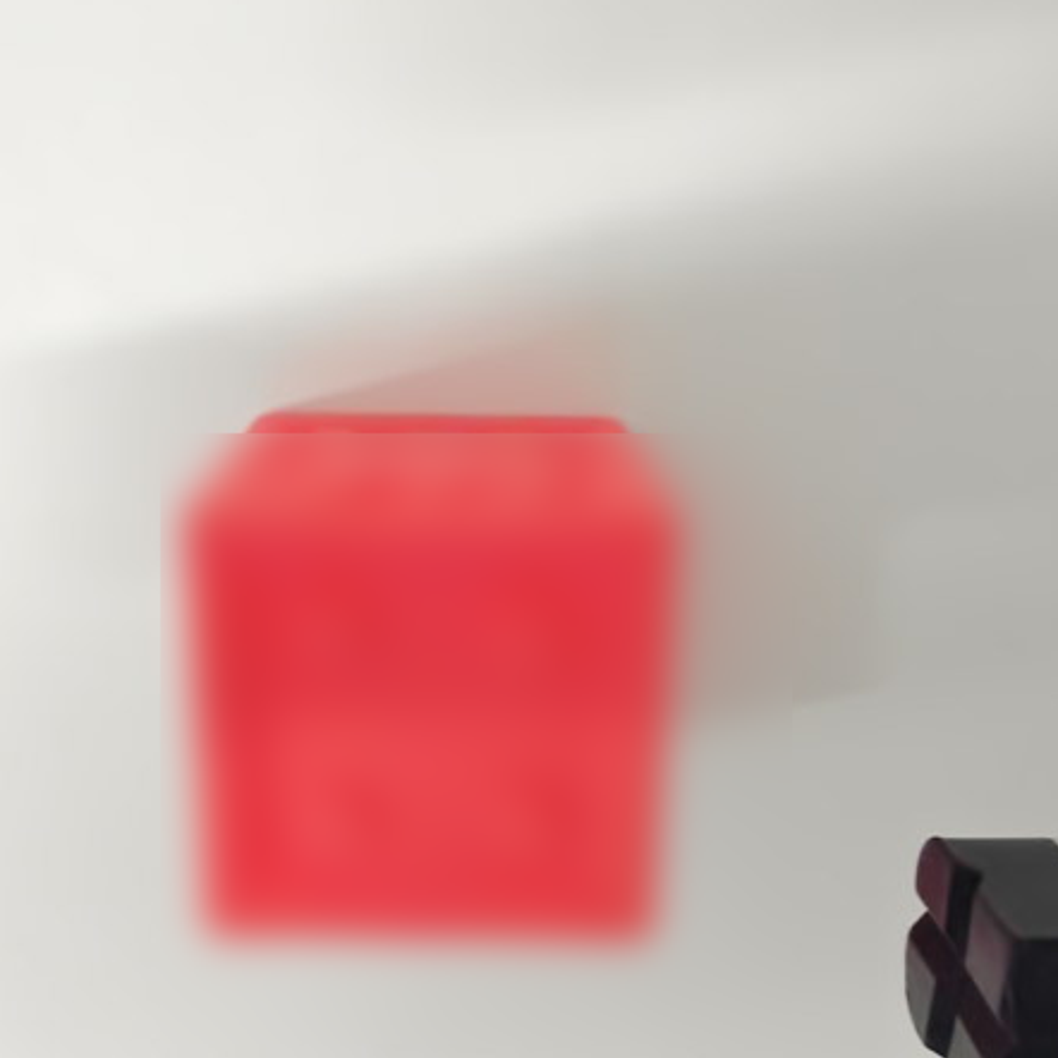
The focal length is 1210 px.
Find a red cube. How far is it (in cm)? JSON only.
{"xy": [434, 594], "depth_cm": 13.3}
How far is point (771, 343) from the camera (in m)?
0.174
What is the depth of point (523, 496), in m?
0.143
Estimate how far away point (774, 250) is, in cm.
17.0
